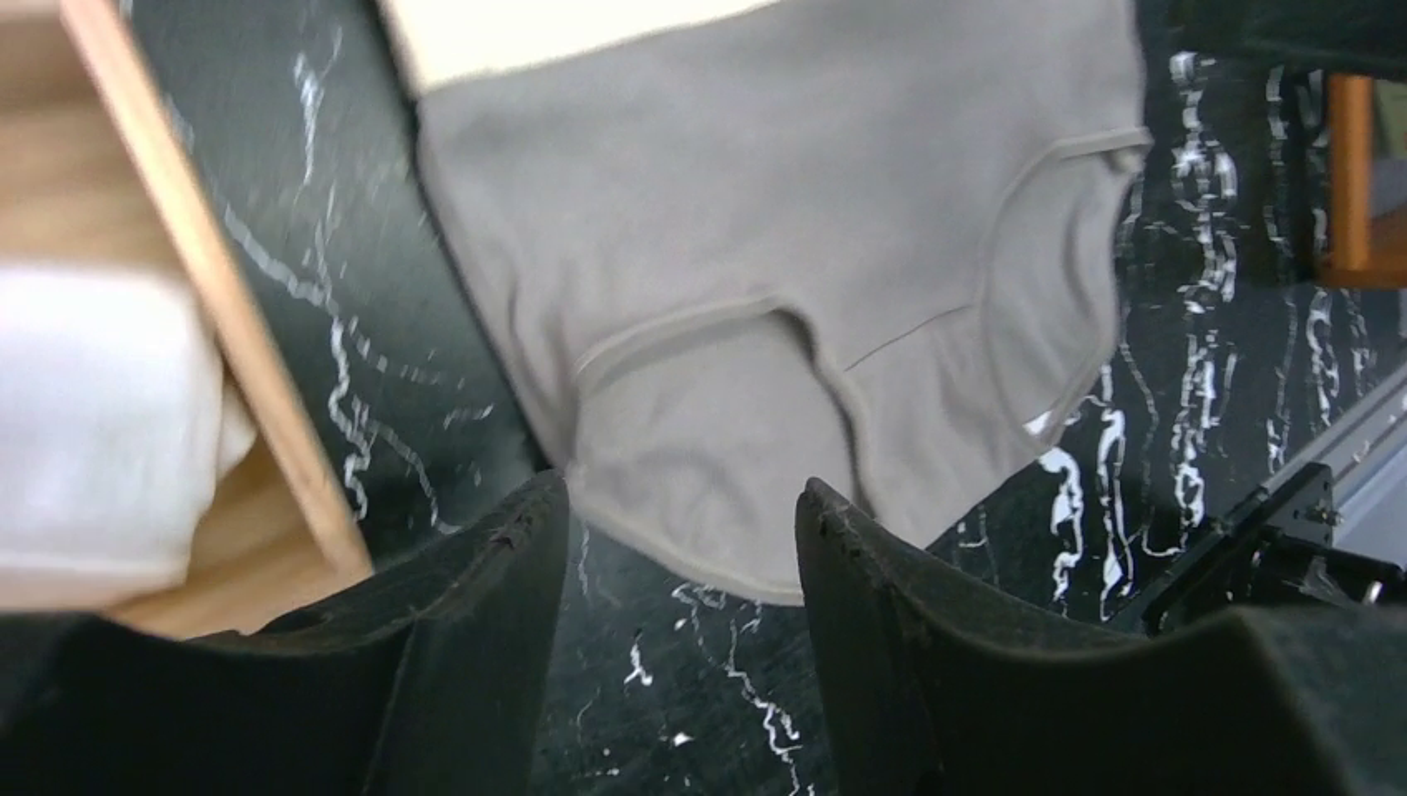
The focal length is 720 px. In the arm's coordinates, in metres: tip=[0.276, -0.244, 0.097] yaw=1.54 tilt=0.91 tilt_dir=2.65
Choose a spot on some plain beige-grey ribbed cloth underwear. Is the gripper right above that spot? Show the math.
Plain beige-grey ribbed cloth underwear: at (778, 198)
Where the gripper would land: (558, 444)
Gap right in the image: about 0.076 m
Gap up in the image: about 0.077 m
Image right, in the arm's axes = (cos(yaw), sin(yaw)) = (cos(1.54), sin(1.54)) = (0.031, 1.000)
Image up, in the arm's axes = (-sin(yaw), cos(yaw)) = (-1.000, 0.031)
Move = gap right * image right + gap up * image up = 0.076 * (0.031, 1.000) + 0.077 * (-1.000, 0.031) = (-0.075, 0.078) m
New position = tip + move = (0.276, -0.244) + (-0.075, 0.078) = (0.201, -0.166) m
Length of the move = sqrt((-0.075)^2 + 0.078^2) = 0.108 m
Lined up (within 0.02 m)? 0.108 >= 0.02, so no
